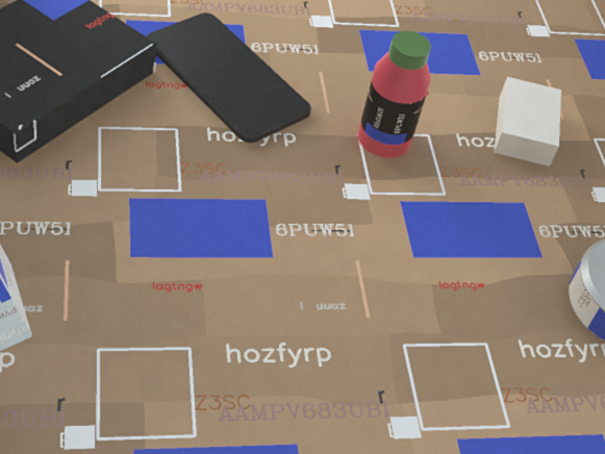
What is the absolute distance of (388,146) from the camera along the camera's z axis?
2.823ft

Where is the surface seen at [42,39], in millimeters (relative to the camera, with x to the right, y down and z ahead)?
(-207, -149, 854)

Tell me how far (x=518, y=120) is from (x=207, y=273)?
29.9 cm

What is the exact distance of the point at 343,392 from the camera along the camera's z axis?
2.357ft

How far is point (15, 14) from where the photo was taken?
2.850ft

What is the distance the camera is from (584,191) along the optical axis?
88.0 cm

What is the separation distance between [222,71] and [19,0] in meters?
0.175

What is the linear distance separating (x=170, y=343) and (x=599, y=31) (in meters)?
0.548

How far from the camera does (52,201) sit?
0.788 m

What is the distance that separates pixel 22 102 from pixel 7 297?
0.890 ft

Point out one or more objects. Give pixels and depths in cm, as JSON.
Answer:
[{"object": "box", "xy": [33, 68], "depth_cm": 83.1}, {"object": "bottle", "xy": [396, 96], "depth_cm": 82.1}, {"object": "block", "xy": [528, 122], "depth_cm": 88.9}]

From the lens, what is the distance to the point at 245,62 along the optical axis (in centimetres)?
90.8

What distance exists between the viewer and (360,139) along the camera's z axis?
87.4cm

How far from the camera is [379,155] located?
86.9cm

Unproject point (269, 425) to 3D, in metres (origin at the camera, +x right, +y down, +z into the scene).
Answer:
(-0.021, 0.127, 0.694)
